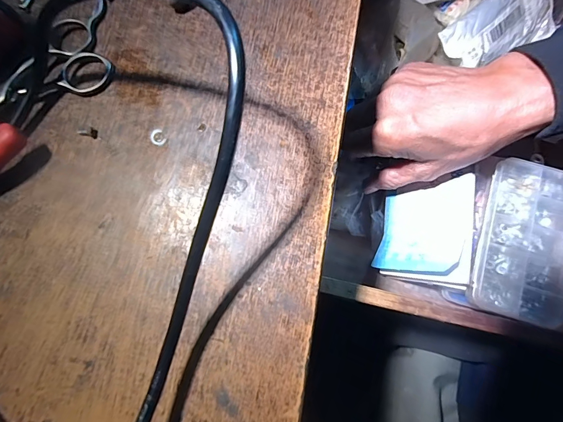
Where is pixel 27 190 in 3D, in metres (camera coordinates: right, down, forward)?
(-0.137, -0.011, 0.176)

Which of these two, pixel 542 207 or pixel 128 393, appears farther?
pixel 542 207

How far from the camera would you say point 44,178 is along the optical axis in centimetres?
17.7

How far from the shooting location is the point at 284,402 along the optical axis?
0.496 ft

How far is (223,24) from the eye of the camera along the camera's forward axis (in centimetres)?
10.9

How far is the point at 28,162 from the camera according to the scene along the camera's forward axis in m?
0.18

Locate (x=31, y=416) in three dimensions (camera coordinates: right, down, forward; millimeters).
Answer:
(-117, 96, 152)

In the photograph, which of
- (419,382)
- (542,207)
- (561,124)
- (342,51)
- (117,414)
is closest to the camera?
(117,414)

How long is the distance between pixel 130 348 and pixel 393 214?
0.797ft

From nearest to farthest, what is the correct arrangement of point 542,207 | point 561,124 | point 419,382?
point 561,124 → point 542,207 → point 419,382

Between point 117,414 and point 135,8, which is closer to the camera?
point 117,414

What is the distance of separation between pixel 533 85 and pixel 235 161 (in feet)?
0.67

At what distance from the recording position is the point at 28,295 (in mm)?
165

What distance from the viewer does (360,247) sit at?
32.0cm

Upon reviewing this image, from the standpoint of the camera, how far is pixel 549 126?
223 mm

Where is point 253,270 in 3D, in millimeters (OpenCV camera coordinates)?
(-14, 30, 164)

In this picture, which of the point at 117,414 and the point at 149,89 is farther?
the point at 149,89

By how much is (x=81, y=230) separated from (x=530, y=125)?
28.8 cm

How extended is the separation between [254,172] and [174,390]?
11.3 cm

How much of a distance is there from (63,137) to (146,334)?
0.12 m

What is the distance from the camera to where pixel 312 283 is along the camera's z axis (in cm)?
16.2

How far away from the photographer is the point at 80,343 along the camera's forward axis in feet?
0.52
